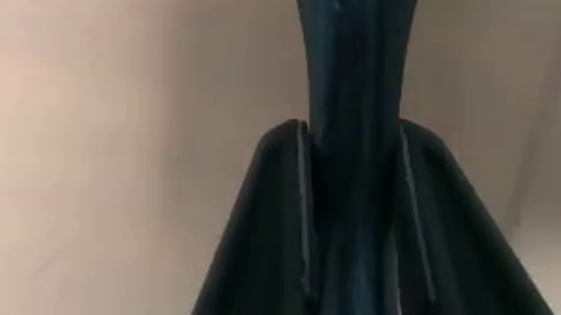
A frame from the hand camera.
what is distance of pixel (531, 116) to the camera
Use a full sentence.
Pixel (531, 116) is at a depth of 164 millimetres.

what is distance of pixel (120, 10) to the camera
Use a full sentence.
Pixel (120, 10) is at a depth of 177 millimetres.

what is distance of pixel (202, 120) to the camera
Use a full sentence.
Pixel (202, 120) is at a depth of 173 millimetres.

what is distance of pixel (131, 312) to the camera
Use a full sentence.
Pixel (131, 312) is at a depth of 173 millimetres.

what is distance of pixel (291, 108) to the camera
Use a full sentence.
Pixel (291, 108) is at a depth of 170 millimetres.

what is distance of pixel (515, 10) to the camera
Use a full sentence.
Pixel (515, 10) is at a depth of 166 millimetres.

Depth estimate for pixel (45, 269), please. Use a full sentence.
The camera sees pixel (45, 269) at a depth of 176 millimetres.

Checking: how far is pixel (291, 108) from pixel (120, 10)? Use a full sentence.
Taking depth into account, pixel (291, 108) and pixel (120, 10) are 56 millimetres apart.

